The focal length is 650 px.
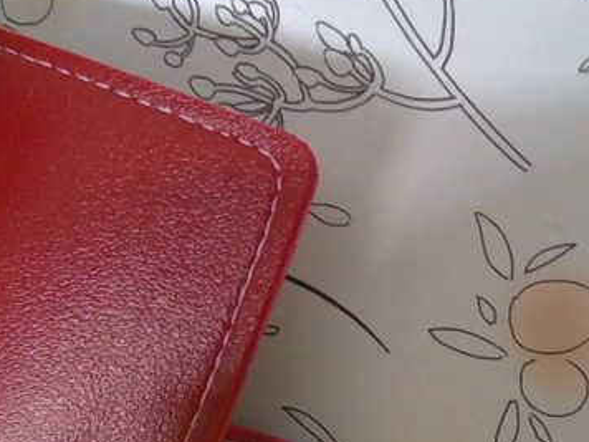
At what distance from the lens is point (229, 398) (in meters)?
0.09

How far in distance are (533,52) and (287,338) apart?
0.05 meters

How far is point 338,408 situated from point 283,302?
18mm

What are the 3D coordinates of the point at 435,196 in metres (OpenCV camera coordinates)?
(0.020, -0.004, 0.094)

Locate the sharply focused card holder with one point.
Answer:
[53, 341]

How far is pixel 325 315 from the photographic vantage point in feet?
0.32

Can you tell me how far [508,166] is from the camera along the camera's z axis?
0.303 feet

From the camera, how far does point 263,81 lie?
97 mm

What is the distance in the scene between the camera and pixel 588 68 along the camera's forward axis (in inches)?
3.56

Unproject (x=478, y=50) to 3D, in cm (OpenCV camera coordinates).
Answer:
(2.6, -2.4, 9.3)

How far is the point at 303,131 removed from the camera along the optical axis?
0.10 meters

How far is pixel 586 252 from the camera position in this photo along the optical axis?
0.09 m

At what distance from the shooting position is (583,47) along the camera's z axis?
3.56 inches

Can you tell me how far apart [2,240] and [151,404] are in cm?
3.3

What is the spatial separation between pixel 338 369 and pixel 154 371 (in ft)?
0.09
